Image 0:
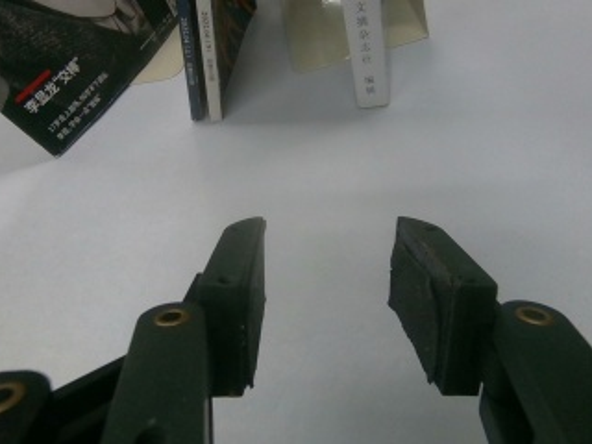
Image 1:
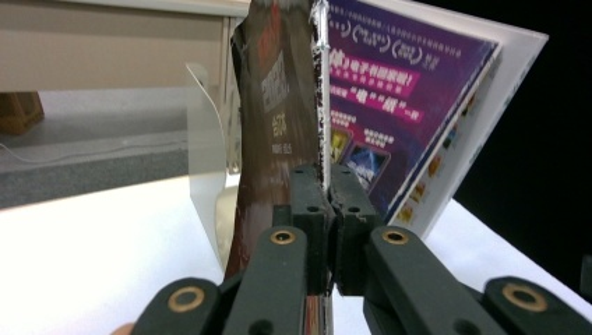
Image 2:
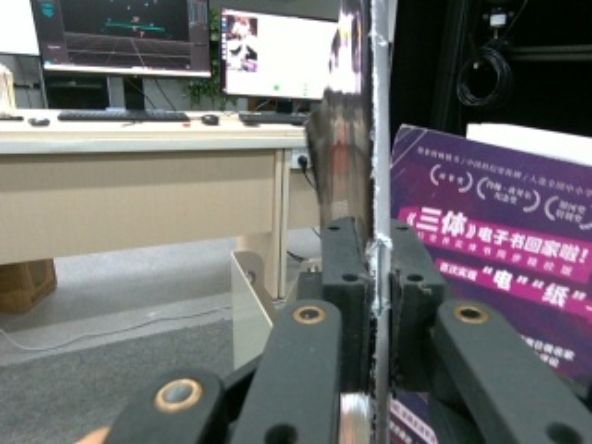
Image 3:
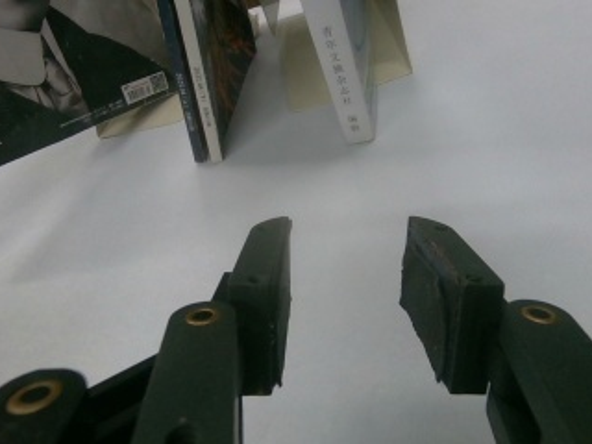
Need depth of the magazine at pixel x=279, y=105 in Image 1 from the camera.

That's 16.1 centimetres.

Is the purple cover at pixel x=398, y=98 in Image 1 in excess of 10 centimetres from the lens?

yes

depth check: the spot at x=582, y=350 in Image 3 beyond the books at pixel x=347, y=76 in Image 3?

no

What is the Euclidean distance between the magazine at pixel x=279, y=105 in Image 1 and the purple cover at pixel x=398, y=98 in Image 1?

About 16.9 centimetres.

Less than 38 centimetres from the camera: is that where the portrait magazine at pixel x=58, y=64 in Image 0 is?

yes

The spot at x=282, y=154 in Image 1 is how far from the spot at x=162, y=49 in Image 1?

My estimate is 143.2 centimetres.

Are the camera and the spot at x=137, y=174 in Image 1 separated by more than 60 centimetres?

yes

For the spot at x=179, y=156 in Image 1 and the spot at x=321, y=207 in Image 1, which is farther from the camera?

The spot at x=179, y=156 in Image 1 is the farther one.

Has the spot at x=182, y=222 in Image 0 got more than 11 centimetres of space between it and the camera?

yes

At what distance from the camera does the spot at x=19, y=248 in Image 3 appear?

Somewhere near 28.7 centimetres.

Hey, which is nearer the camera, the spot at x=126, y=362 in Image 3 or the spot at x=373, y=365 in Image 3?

The spot at x=373, y=365 in Image 3 is in front.

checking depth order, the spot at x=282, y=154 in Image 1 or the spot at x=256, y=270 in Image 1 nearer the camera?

The spot at x=256, y=270 in Image 1 is the nearer one.

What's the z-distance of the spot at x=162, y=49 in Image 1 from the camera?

The spot at x=162, y=49 in Image 1 sits about 135.8 centimetres away.

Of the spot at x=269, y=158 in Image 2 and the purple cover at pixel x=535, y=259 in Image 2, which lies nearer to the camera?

The purple cover at pixel x=535, y=259 in Image 2 sits closer.

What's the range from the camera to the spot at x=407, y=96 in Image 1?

It's 28.3 centimetres away.

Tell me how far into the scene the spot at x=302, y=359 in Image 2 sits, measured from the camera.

I'd say 6.1 centimetres.

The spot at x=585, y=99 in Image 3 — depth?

Looks like 19.8 centimetres.

